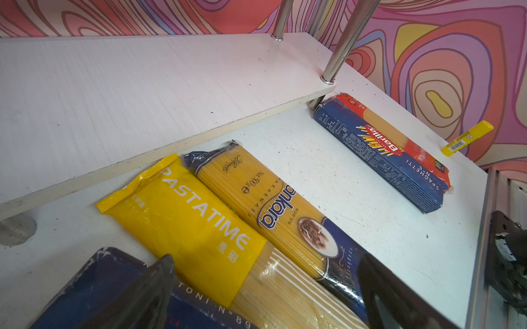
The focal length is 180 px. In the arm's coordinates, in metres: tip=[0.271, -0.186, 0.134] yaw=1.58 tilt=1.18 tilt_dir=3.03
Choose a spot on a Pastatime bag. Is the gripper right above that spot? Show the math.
Pastatime bag: pixel (193, 217)
Spot straight below the gripper: (234, 292)
Offset right in the picture ~ -0.047 m
Offset up in the picture ~ 0.060 m
Picture right, in the arm's axes = (cos(yaw), sin(yaw)) = (cos(1.58), sin(1.58)) = (-0.009, 1.000)
Picture up, in the arm's axes = (-sin(yaw), cos(yaw)) = (-1.000, -0.009)
Move = offset right * picture right + offset up * picture up = -0.047 * (-0.009, 1.000) + 0.060 * (-1.000, -0.009) = (-0.060, -0.048) m
Target = tip + move = (0.271, -0.186) + (-0.060, -0.048) = (0.211, -0.234) m
Distance to move = sqrt((-0.060)**2 + (-0.048)**2) = 0.077 m
Lined up (within 0.02 m)? 0.077 >= 0.02, so no
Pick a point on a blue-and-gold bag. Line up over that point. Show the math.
Blue-and-gold bag: pixel (285, 210)
Spot straight below the gripper: (234, 292)
Offset right in the picture ~ 0.057 m
Offset up in the picture ~ 0.081 m
Picture right, in the arm's axes = (cos(yaw), sin(yaw)) = (cos(1.58), sin(1.58)) = (-0.009, 1.000)
Picture up, in the arm's axes = (-sin(yaw), cos(yaw)) = (-1.000, -0.009)
Move = offset right * picture right + offset up * picture up = 0.057 * (-0.009, 1.000) + 0.081 * (-1.000, -0.009) = (-0.082, 0.056) m
Target = tip + move = (0.271, -0.186) + (-0.082, 0.056) = (0.189, -0.130) m
Distance to move = sqrt((-0.082)**2 + 0.056**2) = 0.099 m
Already lined up (within 0.02 m)? 0.099 >= 0.02, so no
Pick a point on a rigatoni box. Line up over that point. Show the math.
Rigatoni box: pixel (94, 279)
Spot straight below the gripper: (234, 292)
Offset right in the picture ~ -0.093 m
Offset up in the picture ~ 0.001 m
Picture right, in the arm's axes = (cos(yaw), sin(yaw)) = (cos(1.58), sin(1.58)) = (-0.009, 1.000)
Picture up, in the arm's axes = (-sin(yaw), cos(yaw)) = (-1.000, -0.009)
Move = offset right * picture right + offset up * picture up = -0.093 * (-0.009, 1.000) + 0.001 * (-1.000, -0.009) = (0.000, -0.093) m
Target = tip + move = (0.271, -0.186) + (0.000, -0.093) = (0.271, -0.279) m
Distance to move = sqrt(0.000**2 + (-0.093)**2) = 0.093 m
Already lined up (within 0.02 m)? 0.093 >= 0.02, so no
